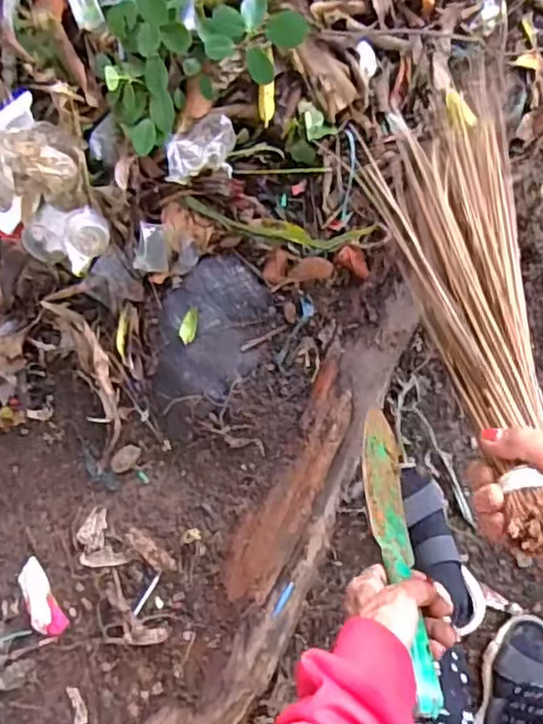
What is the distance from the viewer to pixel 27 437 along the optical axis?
3.650 ft

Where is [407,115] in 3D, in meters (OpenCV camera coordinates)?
(0.182, -0.332, 0.890)

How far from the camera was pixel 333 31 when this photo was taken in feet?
2.811

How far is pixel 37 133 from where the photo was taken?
35.86 inches

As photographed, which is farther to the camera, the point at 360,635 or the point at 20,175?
the point at 20,175

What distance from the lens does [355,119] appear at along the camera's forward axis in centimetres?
88.3

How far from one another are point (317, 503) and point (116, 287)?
1.442 feet

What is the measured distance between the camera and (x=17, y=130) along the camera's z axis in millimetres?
896

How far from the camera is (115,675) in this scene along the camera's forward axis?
0.975 m

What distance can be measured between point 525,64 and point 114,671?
3.435 ft

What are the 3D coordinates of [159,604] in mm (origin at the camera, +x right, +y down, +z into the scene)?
(-164, 354, 961)

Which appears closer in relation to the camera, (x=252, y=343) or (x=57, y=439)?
(x=252, y=343)

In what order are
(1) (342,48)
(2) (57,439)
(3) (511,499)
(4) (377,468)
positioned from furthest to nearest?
(2) (57,439), (1) (342,48), (4) (377,468), (3) (511,499)

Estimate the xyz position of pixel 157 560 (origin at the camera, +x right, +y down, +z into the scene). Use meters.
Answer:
(-0.166, 0.290, 0.963)

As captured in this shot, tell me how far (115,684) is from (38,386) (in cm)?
47.9

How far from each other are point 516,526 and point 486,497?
0.028 metres

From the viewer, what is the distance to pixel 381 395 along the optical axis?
3.040 ft

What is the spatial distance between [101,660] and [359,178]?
31.31 inches

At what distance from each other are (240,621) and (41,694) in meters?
0.338

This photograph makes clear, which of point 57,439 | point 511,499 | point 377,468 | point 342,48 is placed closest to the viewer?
point 511,499

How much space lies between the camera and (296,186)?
939 mm

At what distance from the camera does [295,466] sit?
3.010ft

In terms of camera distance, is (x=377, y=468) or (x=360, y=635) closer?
(x=360, y=635)
